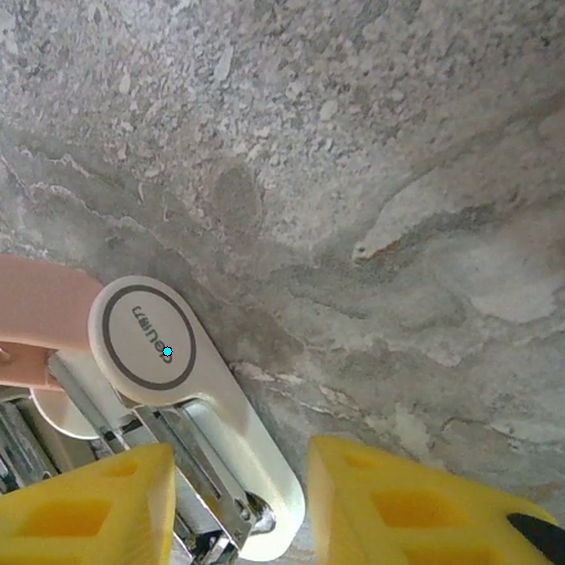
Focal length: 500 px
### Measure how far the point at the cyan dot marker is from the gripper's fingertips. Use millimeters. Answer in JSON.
{"estimate_mm": 25}

